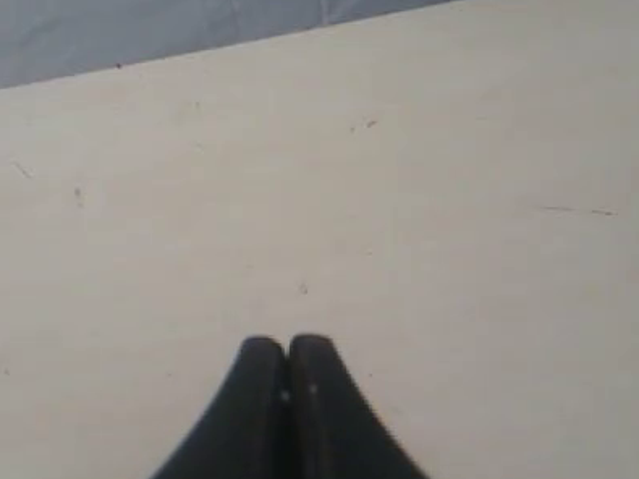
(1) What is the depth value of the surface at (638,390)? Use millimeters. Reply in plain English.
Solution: The distance between the lens and the surface at (638,390) is 349 millimeters.
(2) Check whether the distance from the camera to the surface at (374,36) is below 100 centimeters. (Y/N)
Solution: Y.
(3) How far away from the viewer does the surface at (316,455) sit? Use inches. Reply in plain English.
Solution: The surface at (316,455) sits 3.4 inches from the camera.
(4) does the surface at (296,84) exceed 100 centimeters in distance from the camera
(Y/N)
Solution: N.
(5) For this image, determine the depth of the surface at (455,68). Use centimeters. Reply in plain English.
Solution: The z-distance from the camera to the surface at (455,68) is 59.7 centimeters.
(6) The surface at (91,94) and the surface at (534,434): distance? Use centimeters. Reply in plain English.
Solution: In the real scene, the surface at (91,94) and the surface at (534,434) are separated by 44.6 centimeters, point to point.
